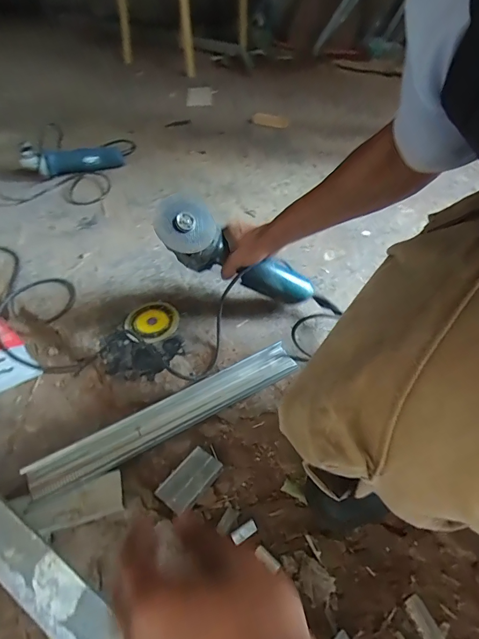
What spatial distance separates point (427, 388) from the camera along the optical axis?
0.143m

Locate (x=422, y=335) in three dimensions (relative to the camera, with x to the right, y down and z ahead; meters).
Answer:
(0.072, 0.006, 0.149)

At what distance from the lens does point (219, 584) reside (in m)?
0.192

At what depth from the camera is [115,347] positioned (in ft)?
2.098

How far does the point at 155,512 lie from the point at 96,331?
322 mm

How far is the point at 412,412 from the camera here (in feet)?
0.481

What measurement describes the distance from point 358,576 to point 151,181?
97.7 centimetres

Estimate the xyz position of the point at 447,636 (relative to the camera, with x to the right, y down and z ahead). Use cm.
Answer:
(23.7, 36.2, 42.9)

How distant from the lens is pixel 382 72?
1.823 meters

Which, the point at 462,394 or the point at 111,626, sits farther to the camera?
the point at 111,626

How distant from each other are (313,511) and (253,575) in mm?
356

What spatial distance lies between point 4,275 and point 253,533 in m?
0.700

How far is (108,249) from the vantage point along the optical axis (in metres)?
0.829

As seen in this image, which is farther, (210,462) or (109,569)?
(210,462)

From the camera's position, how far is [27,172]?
3.492 ft

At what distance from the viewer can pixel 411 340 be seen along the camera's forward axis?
151 millimetres

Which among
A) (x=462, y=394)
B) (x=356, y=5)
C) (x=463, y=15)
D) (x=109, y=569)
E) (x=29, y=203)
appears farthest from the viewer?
(x=356, y=5)

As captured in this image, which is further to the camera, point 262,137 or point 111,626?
point 262,137

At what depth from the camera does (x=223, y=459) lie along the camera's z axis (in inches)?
22.04

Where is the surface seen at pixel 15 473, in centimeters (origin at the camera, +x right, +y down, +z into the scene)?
(-31.2, 21.4, 52.3)

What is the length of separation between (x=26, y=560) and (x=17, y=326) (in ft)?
1.403

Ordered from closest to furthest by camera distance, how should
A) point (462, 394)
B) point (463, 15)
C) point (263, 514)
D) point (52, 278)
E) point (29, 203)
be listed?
point (462, 394) → point (463, 15) → point (263, 514) → point (52, 278) → point (29, 203)

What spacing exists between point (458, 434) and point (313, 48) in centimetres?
246.3
